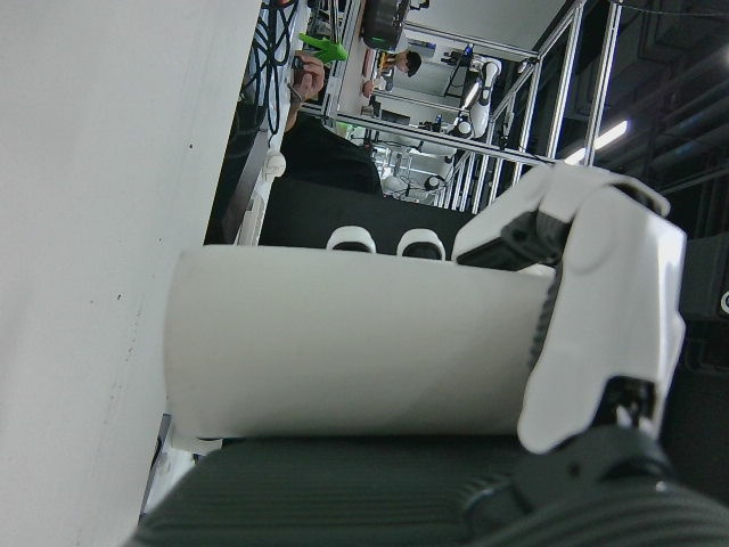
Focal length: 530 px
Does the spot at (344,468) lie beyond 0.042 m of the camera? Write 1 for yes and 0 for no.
1
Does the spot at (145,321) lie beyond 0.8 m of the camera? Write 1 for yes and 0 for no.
0
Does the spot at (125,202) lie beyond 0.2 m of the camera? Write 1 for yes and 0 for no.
1
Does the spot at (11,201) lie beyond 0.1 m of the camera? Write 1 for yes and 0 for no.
1
